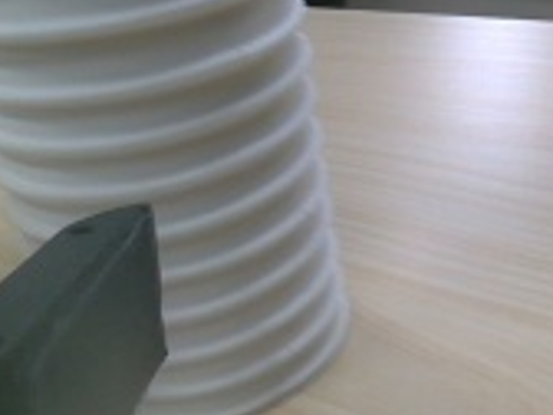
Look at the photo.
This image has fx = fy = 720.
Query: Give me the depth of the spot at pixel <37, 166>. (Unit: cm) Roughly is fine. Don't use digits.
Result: Seventeen centimetres
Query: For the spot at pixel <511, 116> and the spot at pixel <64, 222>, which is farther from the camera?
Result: The spot at pixel <511, 116>
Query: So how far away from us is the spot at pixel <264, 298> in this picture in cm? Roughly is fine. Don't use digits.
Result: Nineteen centimetres
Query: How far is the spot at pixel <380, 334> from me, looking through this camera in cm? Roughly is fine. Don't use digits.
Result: Twenty-two centimetres
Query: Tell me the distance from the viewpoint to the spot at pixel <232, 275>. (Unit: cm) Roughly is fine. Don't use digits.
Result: Eighteen centimetres
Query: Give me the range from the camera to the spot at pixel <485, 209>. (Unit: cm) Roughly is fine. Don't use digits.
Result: Twenty-seven centimetres
